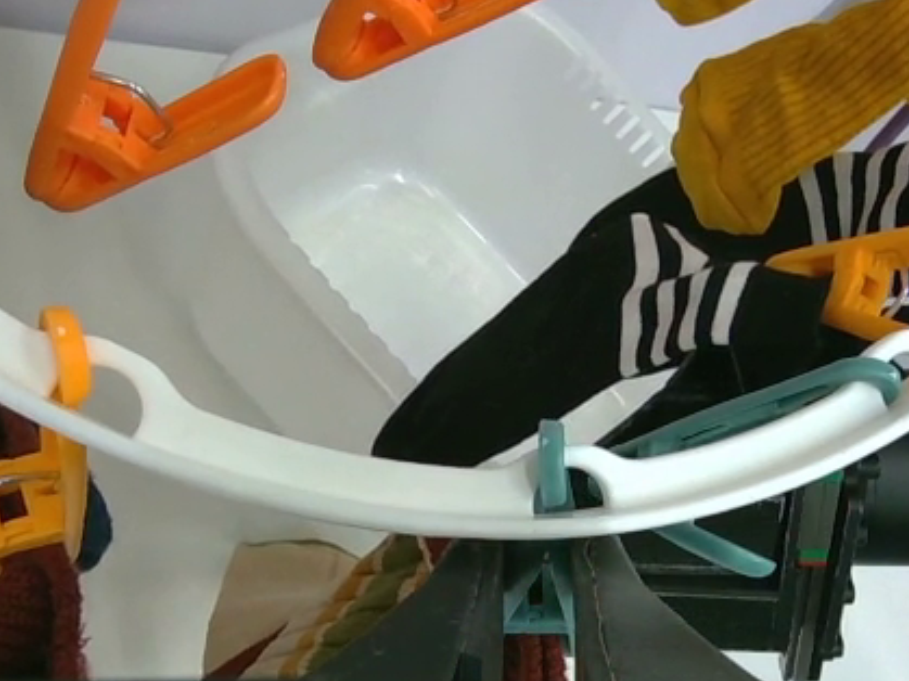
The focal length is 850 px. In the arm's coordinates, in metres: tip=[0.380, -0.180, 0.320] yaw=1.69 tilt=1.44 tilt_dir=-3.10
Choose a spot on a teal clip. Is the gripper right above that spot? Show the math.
Teal clip: at (543, 597)
Where the gripper would land: (537, 537)
Error right in the image ≈ -0.003 m
Error up in the image ≈ -0.013 m
Image right, in the arm's axes = (cos(yaw), sin(yaw)) = (cos(1.69), sin(1.69)) = (-0.119, 0.993)
Image up, in the arm's axes = (-sin(yaw), cos(yaw)) = (-0.993, -0.119)
Move = error right × image right + error up × image up = -0.003 × (-0.119, 0.993) + (-0.013) × (-0.993, -0.119) = (0.013, -0.001) m
Goal = tip + move = (0.380, -0.180) + (0.013, -0.001) = (0.393, -0.181) m
Distance to move = √(0.013² + (-0.001)²) = 0.013 m
Lined up (within 0.02 m)? 0.013 < 0.02, so yes
